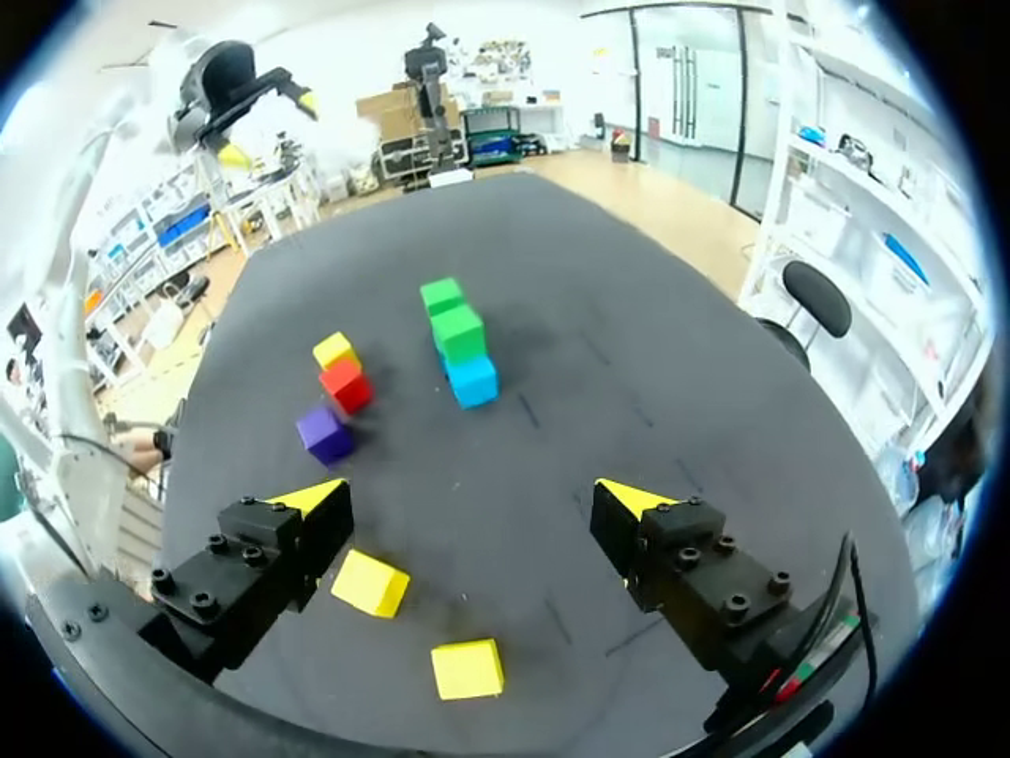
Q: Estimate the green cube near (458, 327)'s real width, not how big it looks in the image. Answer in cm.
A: 3cm
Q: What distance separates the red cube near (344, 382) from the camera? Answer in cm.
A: 25cm
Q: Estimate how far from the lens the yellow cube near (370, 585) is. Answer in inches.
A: 6in
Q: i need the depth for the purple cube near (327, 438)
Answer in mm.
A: 216mm
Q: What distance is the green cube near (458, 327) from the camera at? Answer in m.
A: 0.23m
